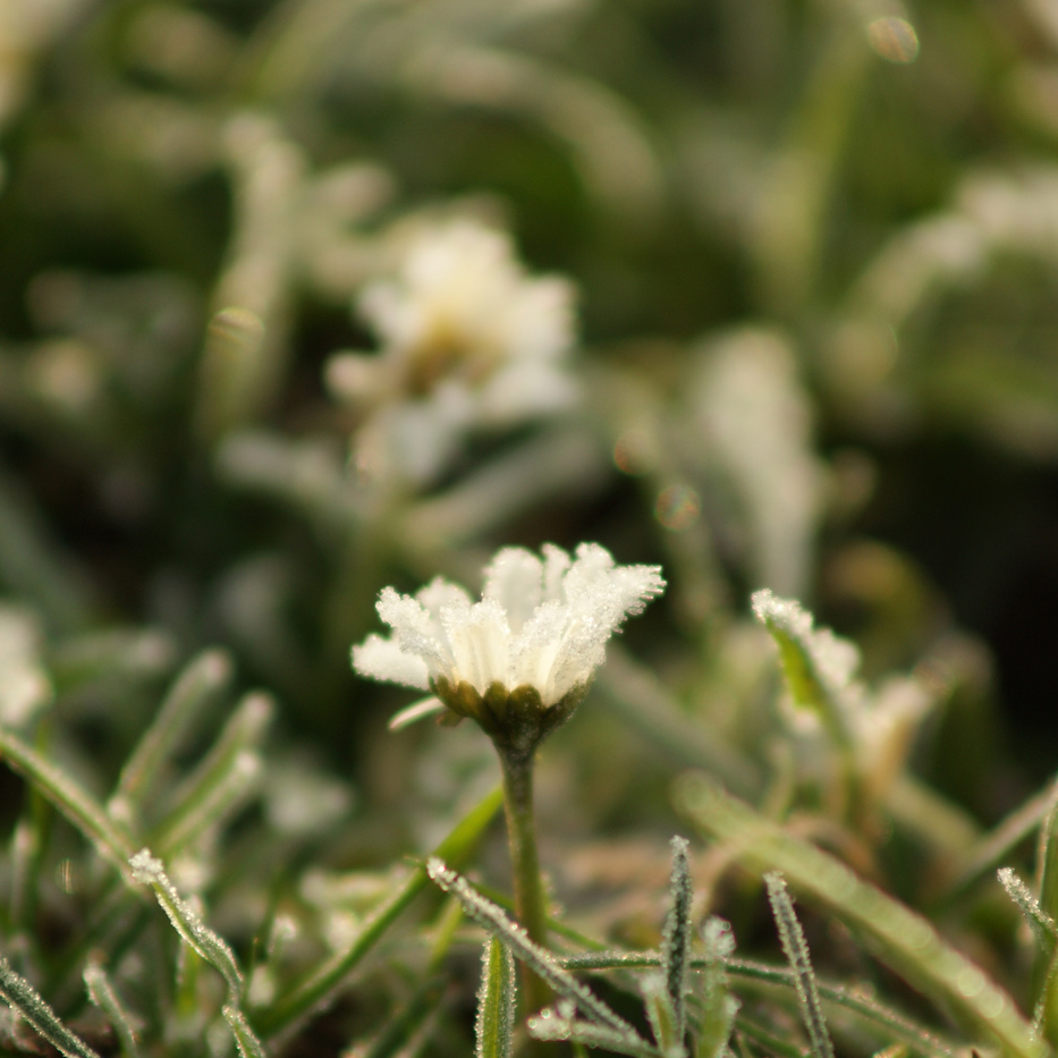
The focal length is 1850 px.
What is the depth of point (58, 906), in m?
0.141
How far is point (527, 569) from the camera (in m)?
0.119
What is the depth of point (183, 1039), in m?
0.125
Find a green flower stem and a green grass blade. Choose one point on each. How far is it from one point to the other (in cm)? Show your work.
Green flower stem: at (524, 839), depth ≈ 11.8 cm
Green grass blade: at (870, 919), depth ≈ 9.6 cm
Offset in the image plane ≈ 1.8 cm
Depth offset = 11.8 - 9.6 = 2.2 cm
Total distance = sqrt(offset in the image plane^2 + depth offset^2) = sqrt(1.8^2 + 2.2^2) = 2.8 cm
